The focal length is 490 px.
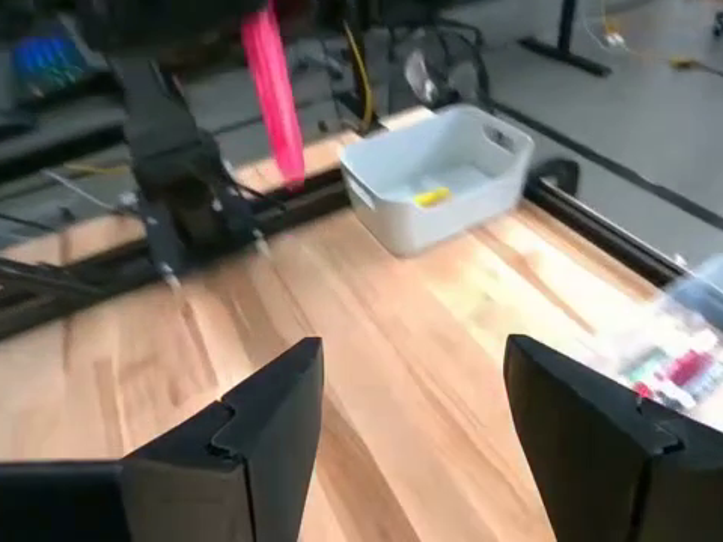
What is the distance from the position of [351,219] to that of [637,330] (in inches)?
13.35

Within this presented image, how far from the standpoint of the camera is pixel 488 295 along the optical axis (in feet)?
1.590

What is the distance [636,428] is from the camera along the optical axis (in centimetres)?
6.3

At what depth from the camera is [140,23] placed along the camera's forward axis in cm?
17.0

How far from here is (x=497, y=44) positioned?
345.6 centimetres

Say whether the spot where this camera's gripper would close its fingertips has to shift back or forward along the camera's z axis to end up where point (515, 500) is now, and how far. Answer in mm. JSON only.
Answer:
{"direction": "forward", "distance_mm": 230}

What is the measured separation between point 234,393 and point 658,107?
3.039 m

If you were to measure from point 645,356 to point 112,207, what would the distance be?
2.220 ft

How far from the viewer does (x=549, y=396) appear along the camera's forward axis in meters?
0.082

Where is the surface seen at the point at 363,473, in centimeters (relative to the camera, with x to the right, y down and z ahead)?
(0.2, 15.3, 36.8)

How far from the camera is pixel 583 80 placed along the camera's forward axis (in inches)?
111.99

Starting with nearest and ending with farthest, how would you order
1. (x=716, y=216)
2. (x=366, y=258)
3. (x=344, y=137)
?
(x=366, y=258)
(x=344, y=137)
(x=716, y=216)

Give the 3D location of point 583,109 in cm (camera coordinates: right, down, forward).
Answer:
(119.9, -87.3, 258.3)

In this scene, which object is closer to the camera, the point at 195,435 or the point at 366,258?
the point at 195,435

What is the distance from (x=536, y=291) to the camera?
481 mm

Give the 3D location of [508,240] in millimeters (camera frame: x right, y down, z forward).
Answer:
(165, -35, 543)

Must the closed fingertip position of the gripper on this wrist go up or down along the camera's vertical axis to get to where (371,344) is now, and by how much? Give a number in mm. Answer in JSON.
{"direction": "down", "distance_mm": 50}

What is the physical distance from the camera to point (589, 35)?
3316 mm

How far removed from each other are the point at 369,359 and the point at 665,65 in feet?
10.821

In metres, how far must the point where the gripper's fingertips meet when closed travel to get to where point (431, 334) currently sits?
0.356

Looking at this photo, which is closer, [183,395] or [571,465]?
[571,465]

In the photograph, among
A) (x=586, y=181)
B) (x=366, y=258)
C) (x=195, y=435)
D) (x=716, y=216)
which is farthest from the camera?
(x=586, y=181)

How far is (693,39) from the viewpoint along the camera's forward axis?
10.025ft

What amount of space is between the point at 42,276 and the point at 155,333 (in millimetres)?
129

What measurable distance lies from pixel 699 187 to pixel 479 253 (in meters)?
1.953

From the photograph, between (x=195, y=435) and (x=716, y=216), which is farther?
(x=716, y=216)

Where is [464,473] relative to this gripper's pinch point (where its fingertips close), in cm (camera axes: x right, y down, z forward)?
(6.3, 13.1, 24.9)
